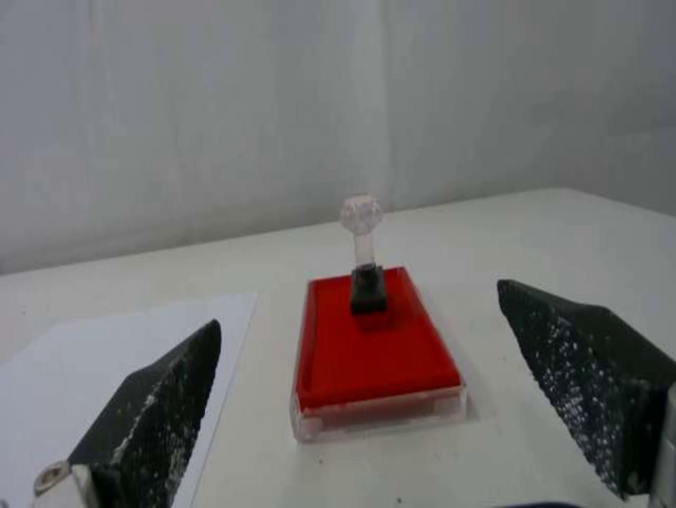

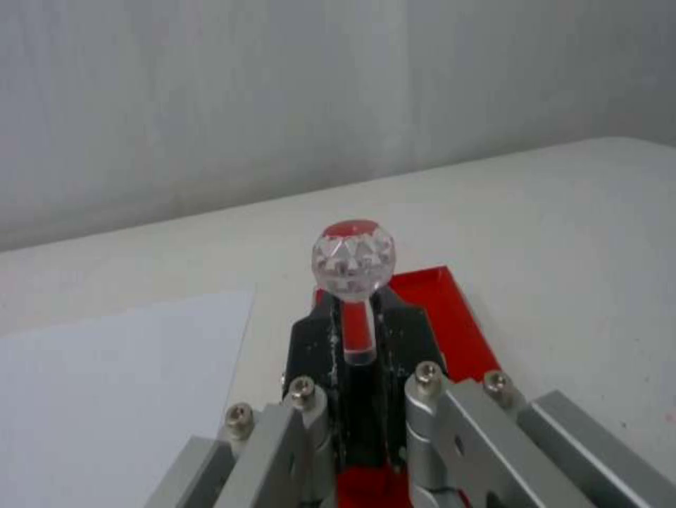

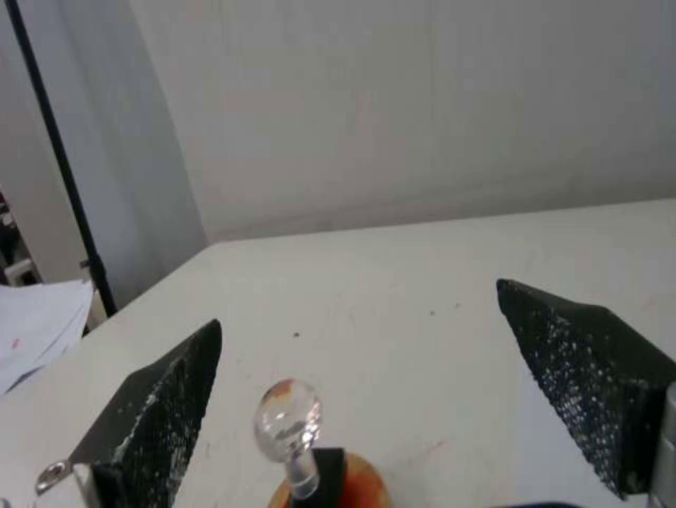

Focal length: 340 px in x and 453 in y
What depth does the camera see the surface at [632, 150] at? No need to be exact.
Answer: The distance from the camera to the surface at [632, 150] is 33 centimeters.
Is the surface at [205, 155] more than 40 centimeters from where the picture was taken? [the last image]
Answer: Yes
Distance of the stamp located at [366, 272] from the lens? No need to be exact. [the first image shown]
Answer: The range from the camera to the stamp located at [366, 272] is 25 centimeters.
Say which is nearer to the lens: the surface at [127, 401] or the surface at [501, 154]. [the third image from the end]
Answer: Between the surface at [127, 401] and the surface at [501, 154], the lens is nearest to the surface at [127, 401].
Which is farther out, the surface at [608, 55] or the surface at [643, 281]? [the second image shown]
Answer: Comparing how far the surface at [608, 55] and the surface at [643, 281] are from the camera, the farther is the surface at [608, 55].
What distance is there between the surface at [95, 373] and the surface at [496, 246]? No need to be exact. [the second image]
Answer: The surface at [496, 246] lies at a distance from the surface at [95, 373] of about 29 centimeters.
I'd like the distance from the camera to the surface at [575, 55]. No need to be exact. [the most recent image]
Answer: The range from the camera to the surface at [575, 55] is 33 centimeters.
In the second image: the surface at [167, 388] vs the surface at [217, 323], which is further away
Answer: Of the surface at [167, 388] and the surface at [217, 323], the one with the larger depth is the surface at [217, 323].
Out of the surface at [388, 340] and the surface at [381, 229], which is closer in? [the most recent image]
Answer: Of the two, the surface at [388, 340] and the surface at [381, 229], the one nearest the camera is the surface at [388, 340].
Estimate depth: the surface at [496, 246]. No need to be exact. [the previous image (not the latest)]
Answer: The estimated depth of the surface at [496, 246] from the camera is 26 centimeters.
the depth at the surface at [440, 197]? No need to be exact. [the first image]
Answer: The photo places the surface at [440, 197] at a depth of 54 centimeters.
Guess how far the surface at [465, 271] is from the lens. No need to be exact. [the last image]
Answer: Along the camera's viewing axis, the surface at [465, 271] is 34 centimeters out.
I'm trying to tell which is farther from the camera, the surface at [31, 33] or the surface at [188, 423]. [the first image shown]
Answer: Between the surface at [188, 423] and the surface at [31, 33], the one that lies farther from the camera is the surface at [31, 33].
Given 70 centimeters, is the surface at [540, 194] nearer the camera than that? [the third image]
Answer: Yes
